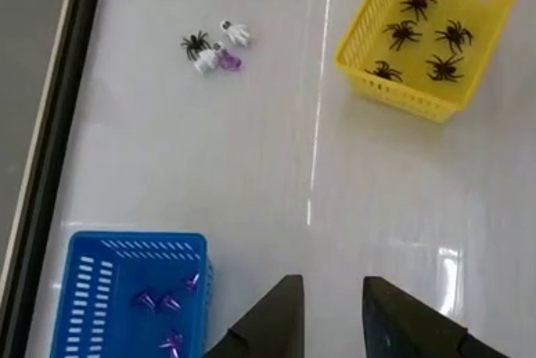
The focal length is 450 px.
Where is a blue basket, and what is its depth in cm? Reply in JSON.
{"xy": [105, 355], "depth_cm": 37.3}
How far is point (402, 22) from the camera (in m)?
0.417
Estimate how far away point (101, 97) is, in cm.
44.9
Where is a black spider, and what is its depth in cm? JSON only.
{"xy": [417, 3], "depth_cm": 42.0}
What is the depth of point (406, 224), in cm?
37.6
